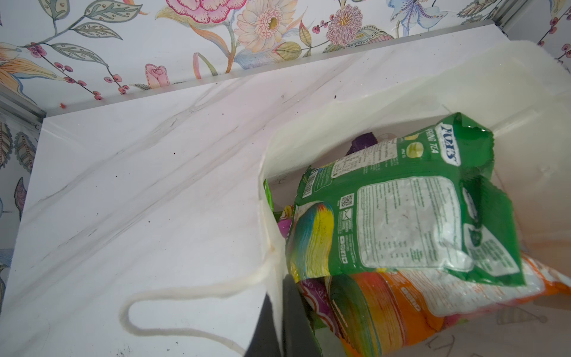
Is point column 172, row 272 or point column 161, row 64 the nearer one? Point column 172, row 272.
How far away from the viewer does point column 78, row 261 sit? 32.2 centimetres.
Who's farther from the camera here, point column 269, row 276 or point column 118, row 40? Point column 118, row 40.
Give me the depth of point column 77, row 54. 38.1 centimetres.
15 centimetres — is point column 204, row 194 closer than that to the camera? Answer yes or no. No.
